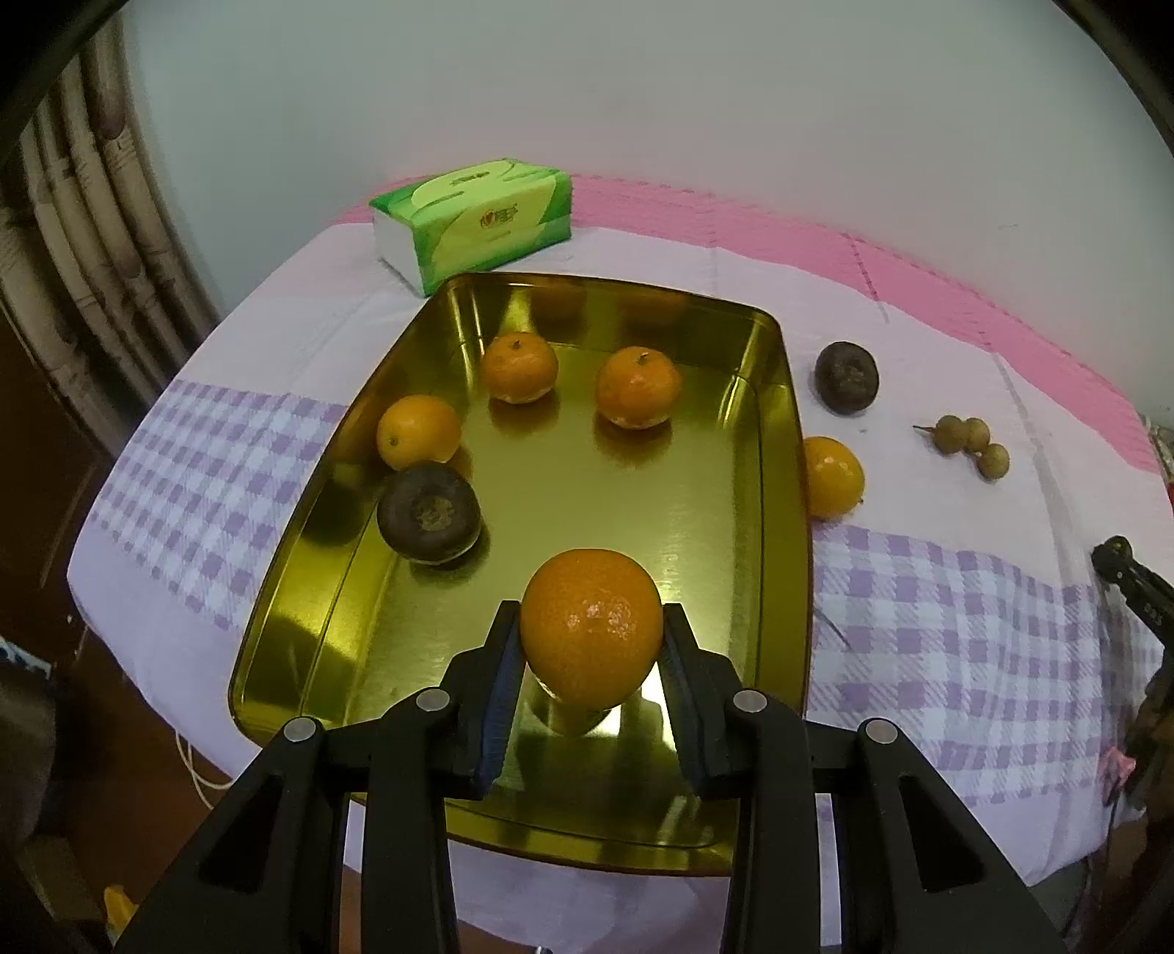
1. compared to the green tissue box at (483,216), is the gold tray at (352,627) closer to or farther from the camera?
closer
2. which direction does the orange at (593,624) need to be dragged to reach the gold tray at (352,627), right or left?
left
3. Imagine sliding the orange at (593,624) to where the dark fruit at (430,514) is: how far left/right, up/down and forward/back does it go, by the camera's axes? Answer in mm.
61 millimetres to the left, 21 millimetres up, 68 millimetres forward
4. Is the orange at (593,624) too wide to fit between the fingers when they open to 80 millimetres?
no
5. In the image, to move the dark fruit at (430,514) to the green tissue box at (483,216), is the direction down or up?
up
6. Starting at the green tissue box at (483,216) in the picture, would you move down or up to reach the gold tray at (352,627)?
down
